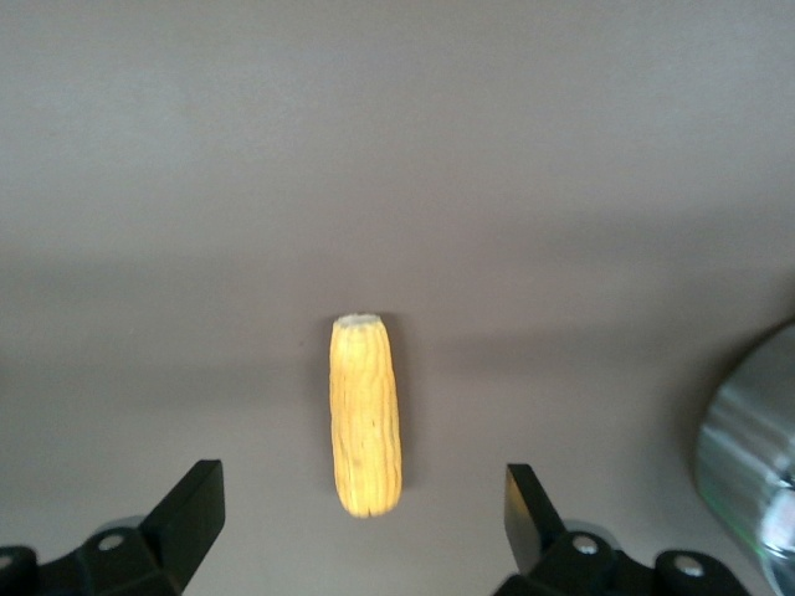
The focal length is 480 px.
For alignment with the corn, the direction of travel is left.
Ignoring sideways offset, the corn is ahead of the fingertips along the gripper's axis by 0.17 metres.
